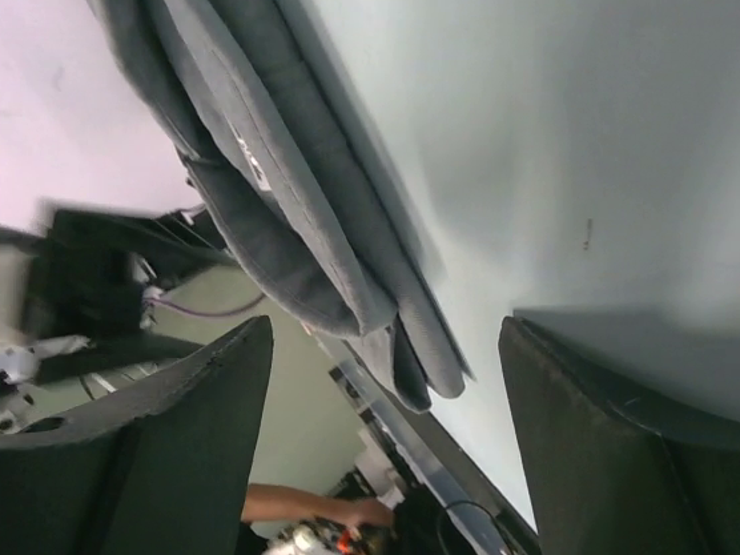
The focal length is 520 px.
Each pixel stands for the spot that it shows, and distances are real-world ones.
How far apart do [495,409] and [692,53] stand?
0.679ft

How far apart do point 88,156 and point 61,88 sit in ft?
0.36

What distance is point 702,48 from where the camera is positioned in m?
0.06

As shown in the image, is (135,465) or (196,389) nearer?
(135,465)

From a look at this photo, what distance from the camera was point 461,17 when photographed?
0.326 ft

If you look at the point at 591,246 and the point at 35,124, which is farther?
the point at 35,124

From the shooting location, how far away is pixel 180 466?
8.8 centimetres

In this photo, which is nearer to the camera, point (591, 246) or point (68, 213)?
point (591, 246)

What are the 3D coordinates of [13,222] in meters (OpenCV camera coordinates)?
(-0.564, -0.087, 0.841)

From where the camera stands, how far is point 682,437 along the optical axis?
6.3 centimetres

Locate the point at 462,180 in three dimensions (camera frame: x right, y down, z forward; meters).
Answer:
(0.024, -0.026, 0.136)

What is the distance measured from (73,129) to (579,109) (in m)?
0.91

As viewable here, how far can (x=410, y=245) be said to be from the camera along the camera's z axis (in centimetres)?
20.2

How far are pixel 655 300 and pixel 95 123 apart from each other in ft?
3.01

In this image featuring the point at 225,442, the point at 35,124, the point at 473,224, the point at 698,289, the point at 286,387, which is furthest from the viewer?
the point at 286,387

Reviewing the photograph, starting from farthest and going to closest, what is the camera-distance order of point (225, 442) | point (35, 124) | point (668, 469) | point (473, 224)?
1. point (35, 124)
2. point (473, 224)
3. point (225, 442)
4. point (668, 469)

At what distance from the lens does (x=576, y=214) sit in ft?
0.34

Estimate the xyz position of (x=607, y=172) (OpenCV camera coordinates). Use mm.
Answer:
(41, -18, 89)

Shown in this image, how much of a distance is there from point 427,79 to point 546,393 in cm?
7.6

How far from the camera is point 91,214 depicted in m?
0.34

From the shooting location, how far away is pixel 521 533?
1.125ft

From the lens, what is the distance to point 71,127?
815mm

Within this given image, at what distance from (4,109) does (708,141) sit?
92.3 centimetres
